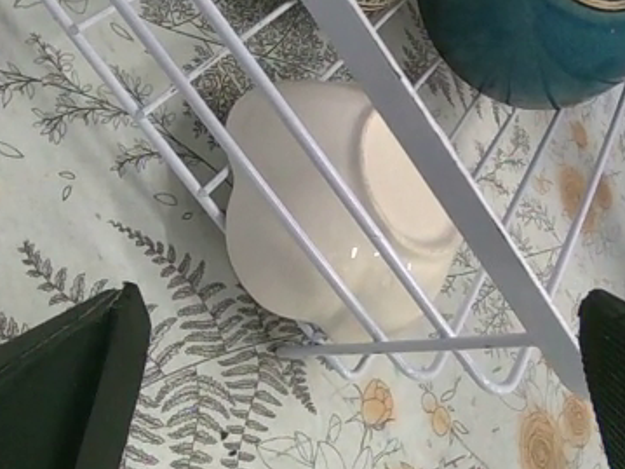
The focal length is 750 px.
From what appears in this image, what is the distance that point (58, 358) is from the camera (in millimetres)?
111

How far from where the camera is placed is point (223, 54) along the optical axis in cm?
27.6

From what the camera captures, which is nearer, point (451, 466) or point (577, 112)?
point (451, 466)

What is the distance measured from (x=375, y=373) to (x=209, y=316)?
78 mm

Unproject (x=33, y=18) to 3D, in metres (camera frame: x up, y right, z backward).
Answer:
(0.067, -0.086, -0.235)

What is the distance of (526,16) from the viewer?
29.6cm

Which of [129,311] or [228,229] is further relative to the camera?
[228,229]

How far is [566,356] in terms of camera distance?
0.577ft

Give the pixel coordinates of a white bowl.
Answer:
[322, 213]

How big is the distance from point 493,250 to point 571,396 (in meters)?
0.259

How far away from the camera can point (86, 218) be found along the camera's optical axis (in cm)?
22.9

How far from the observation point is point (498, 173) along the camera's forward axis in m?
0.403

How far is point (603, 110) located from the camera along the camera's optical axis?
531 millimetres

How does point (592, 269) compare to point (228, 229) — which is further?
point (592, 269)

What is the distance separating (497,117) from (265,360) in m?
0.226

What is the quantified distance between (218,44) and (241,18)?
18mm

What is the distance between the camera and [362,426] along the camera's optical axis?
0.284 m

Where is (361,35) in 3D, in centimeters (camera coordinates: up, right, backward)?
(4.0, 1.0, -15.0)
